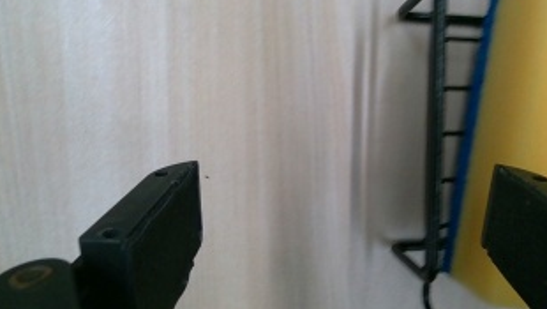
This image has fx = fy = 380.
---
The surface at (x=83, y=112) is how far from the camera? ~163 millimetres.
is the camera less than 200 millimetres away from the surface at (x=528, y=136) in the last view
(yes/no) Yes.
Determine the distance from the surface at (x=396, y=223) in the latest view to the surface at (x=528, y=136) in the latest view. ~78 millimetres.
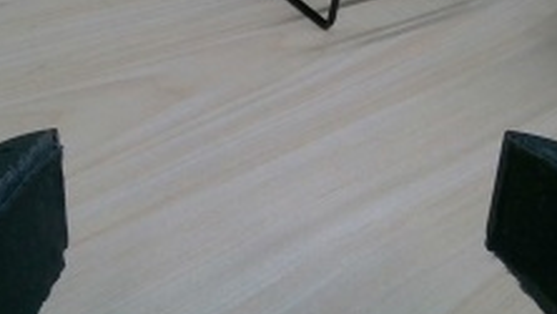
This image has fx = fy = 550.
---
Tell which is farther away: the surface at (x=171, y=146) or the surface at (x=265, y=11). The surface at (x=265, y=11).
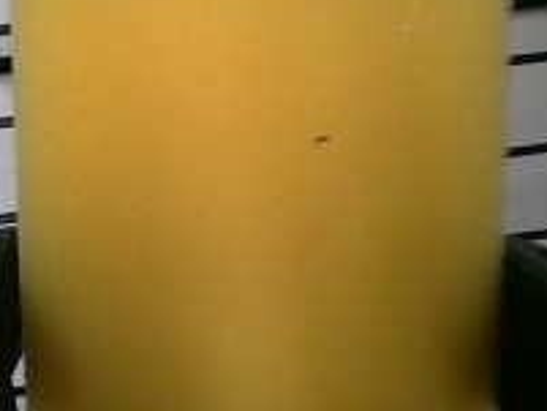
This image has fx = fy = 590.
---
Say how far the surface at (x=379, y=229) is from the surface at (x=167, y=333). ~28 millimetres.
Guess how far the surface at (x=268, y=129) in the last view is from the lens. ~68 millimetres.
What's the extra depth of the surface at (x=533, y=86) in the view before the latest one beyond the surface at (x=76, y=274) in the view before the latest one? ~115 millimetres.
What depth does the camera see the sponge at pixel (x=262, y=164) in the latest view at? ~68 millimetres.
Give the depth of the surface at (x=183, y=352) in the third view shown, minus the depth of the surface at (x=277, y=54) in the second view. -199 millimetres.
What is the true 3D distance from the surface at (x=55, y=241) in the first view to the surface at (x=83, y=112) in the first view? ~55 millimetres.
